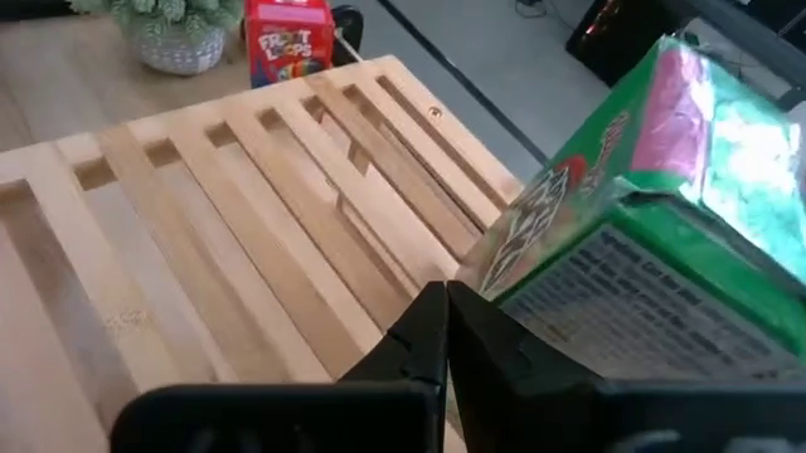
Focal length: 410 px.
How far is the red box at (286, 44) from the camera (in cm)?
34.3
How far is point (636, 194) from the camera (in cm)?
7.8
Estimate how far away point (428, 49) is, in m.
2.13
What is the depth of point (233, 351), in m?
0.15
